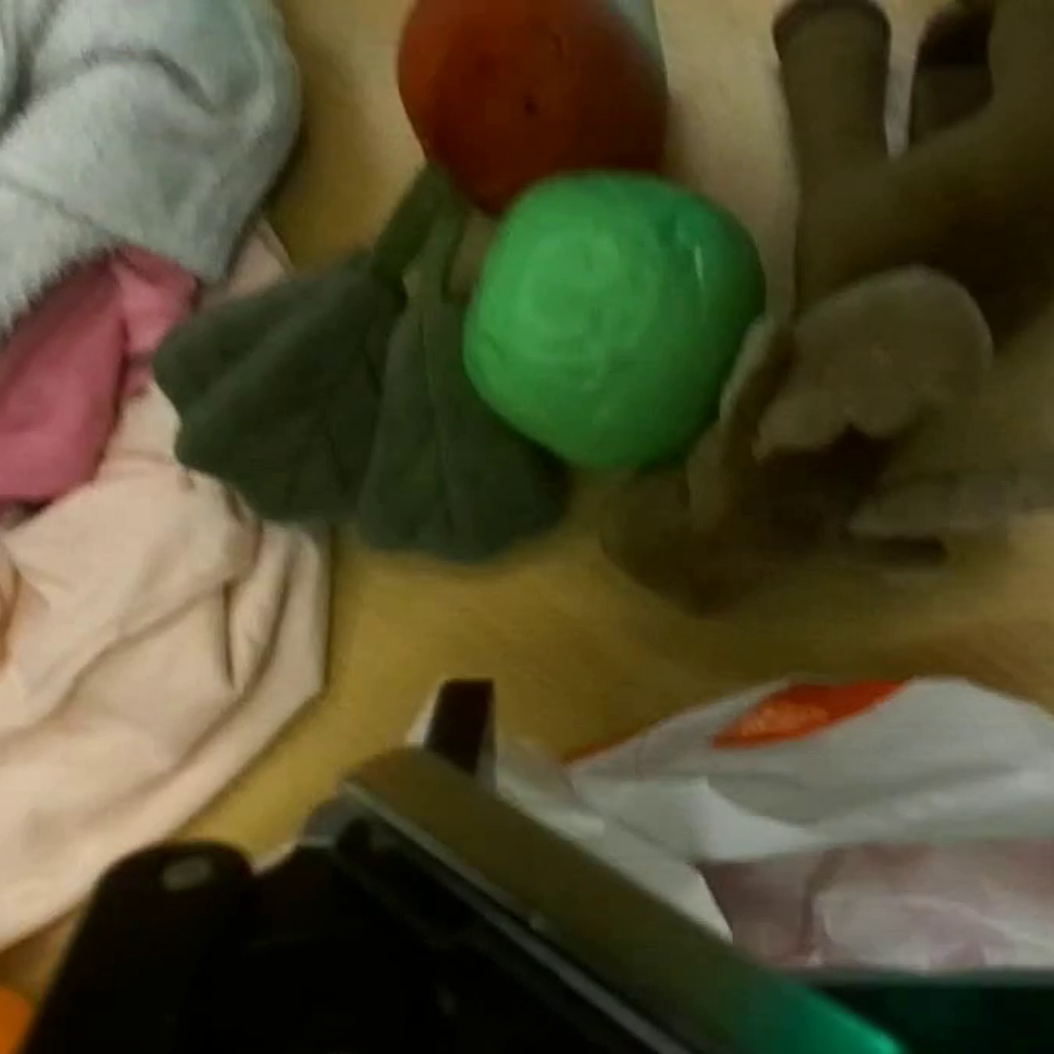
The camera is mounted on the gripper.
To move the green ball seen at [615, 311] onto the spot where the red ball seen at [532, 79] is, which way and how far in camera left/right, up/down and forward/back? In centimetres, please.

Left: 2.2cm / up: 7.1cm / forward: 3.4cm.

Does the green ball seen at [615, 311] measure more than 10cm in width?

Nope.

